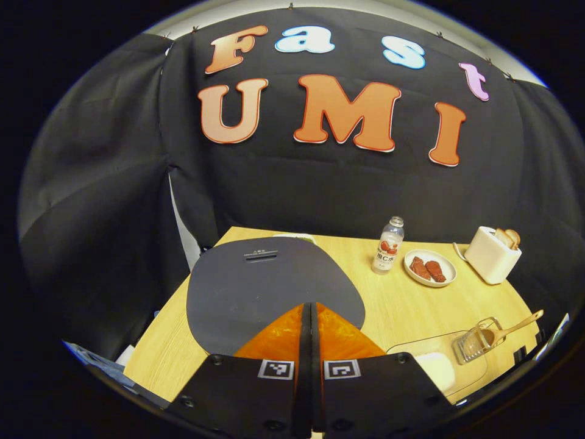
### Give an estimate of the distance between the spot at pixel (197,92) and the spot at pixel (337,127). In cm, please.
61.4 cm.

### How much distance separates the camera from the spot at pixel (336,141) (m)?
0.566 m.

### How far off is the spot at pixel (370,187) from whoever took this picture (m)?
0.608 m.

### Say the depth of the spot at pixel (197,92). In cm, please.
58.0 cm.

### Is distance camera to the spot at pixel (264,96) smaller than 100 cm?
Yes.

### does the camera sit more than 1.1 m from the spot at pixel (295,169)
No.

